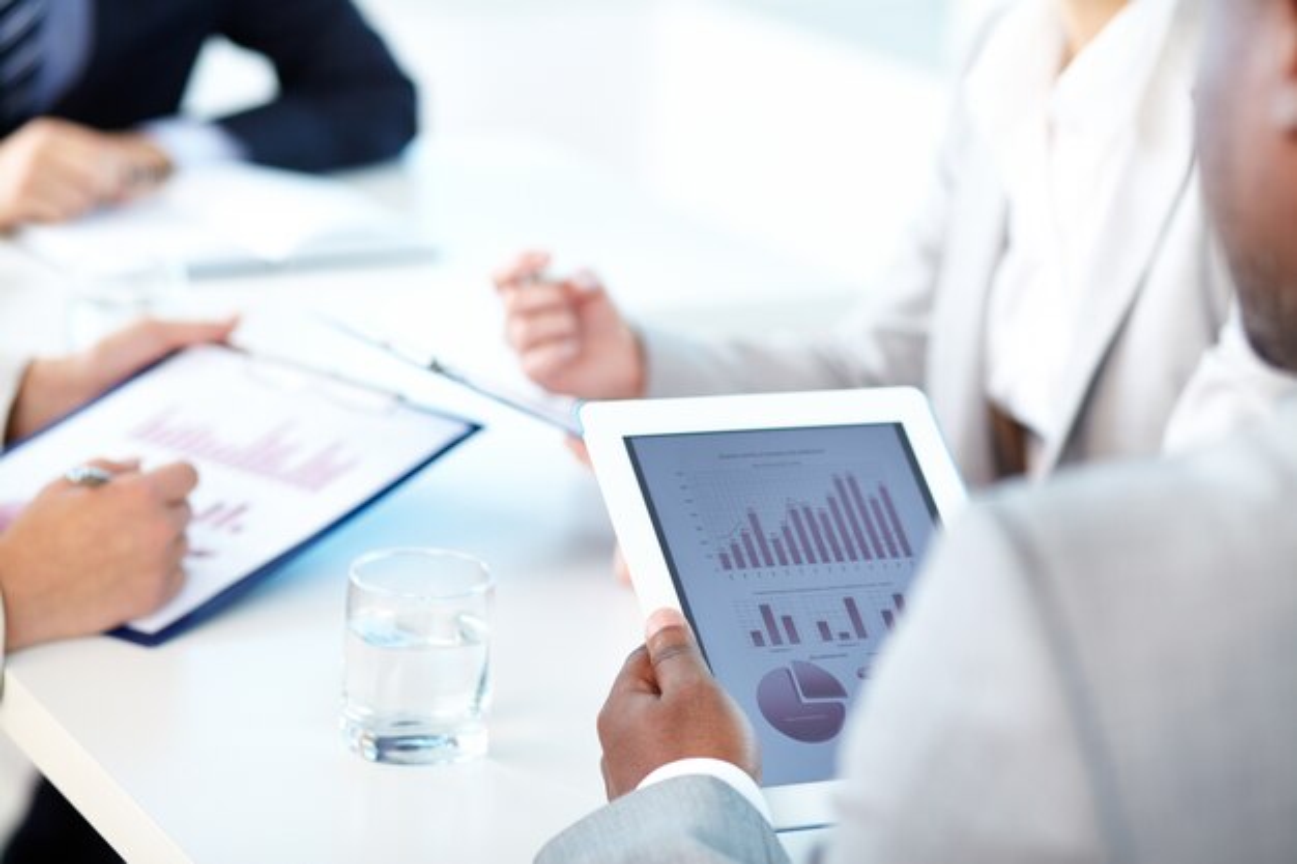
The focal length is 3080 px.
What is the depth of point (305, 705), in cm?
152.8
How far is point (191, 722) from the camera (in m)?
1.505
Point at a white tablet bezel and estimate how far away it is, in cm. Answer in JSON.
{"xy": [751, 417], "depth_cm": 154.4}
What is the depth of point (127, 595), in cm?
158.6
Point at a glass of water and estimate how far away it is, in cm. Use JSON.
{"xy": [417, 657], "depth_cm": 149.3}
